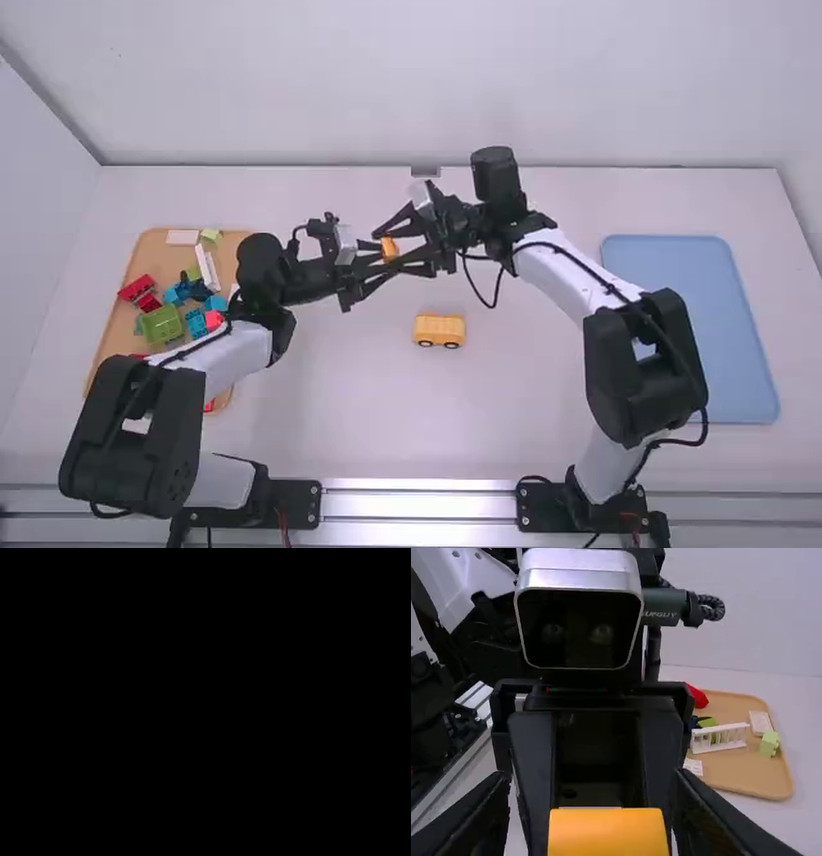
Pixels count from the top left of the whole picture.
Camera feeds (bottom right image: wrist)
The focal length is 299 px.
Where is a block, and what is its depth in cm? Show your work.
Location: (609, 834)
Edge pixels: (548, 831), (665, 831)
Apparent size = 665 − 548 = 117 px
Physical size ≈ 3.1 cm
Distance = focal length × physical size ÷ apparent size = 299 × 3.1 ÷ 117 = 7.9 cm
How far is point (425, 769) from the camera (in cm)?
43.0
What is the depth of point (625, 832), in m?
0.08
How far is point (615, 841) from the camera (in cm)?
7.7
